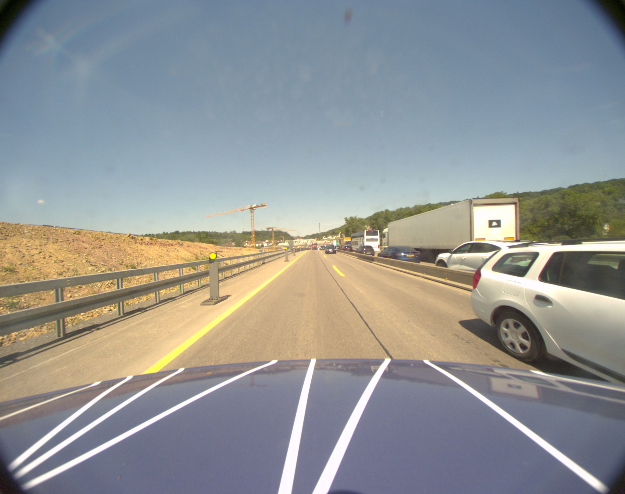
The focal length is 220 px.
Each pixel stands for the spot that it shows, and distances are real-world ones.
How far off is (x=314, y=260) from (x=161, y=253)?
1401 centimetres

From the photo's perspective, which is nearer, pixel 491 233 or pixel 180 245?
pixel 491 233

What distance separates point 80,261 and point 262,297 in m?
10.7

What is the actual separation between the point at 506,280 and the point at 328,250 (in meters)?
37.3

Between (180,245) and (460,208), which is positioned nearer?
(460,208)

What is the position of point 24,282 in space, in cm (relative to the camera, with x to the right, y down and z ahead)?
(-1090, 123, 826)

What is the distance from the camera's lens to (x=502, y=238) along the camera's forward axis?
11851mm

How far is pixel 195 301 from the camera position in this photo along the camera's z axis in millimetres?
7381

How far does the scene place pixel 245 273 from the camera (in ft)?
49.3

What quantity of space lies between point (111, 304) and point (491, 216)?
1605 cm

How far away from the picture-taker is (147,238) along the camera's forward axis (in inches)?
740

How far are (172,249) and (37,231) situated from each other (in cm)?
894

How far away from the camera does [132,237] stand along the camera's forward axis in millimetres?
16777

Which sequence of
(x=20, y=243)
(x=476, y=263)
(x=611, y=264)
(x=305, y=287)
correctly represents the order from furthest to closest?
(x=20, y=243), (x=305, y=287), (x=476, y=263), (x=611, y=264)

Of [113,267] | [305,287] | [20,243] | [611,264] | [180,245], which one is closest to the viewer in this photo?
[611,264]

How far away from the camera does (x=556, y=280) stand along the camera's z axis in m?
2.45

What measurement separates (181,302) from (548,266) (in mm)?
8894

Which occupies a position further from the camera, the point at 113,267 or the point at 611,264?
the point at 113,267

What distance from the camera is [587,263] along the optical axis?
262 centimetres

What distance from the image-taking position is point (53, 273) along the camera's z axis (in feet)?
31.0

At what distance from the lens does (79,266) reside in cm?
1079

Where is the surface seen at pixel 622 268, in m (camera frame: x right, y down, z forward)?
(3.64, 0.23, 2.59)

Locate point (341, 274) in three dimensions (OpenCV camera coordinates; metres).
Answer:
(1.59, 1.42, 12.56)
